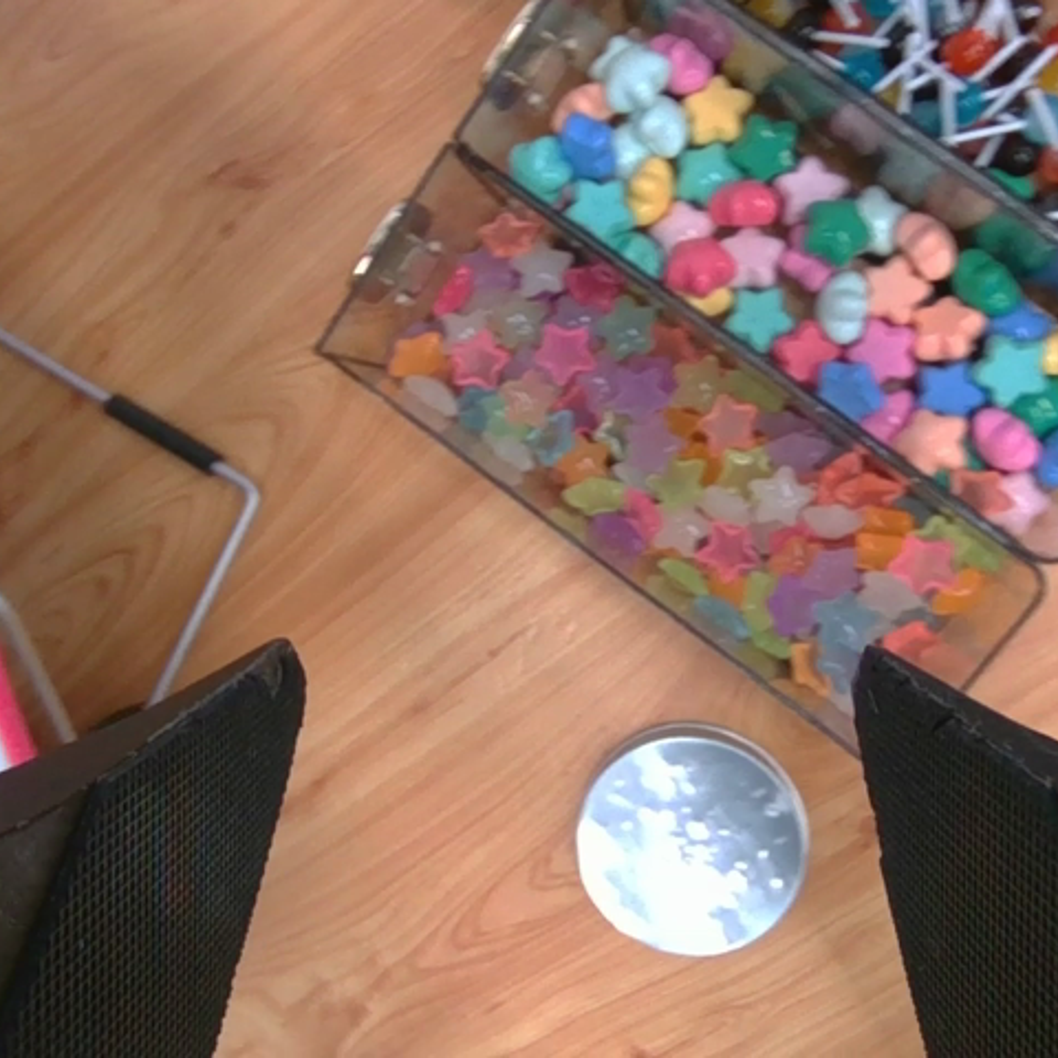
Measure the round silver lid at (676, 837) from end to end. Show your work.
Actual size ≈ 8.6 cm
Edges: (575, 823), (807, 856)
Size in the image = √((807 − 575)² + (856 − 823)²) = 234 px
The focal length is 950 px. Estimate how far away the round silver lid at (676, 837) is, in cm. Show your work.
Distance from the camera = focal length × actual size ÷ size in the image = 950 × 8.6 ÷ 234 = 34.9 cm
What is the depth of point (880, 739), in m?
0.13
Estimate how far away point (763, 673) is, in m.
0.34
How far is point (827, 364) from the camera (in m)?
0.32
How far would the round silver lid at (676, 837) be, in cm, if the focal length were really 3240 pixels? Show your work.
Distance from the camera = focal length × actual size ÷ size in the image = 3240 × 8.6 ÷ 234 = 119.1 cm
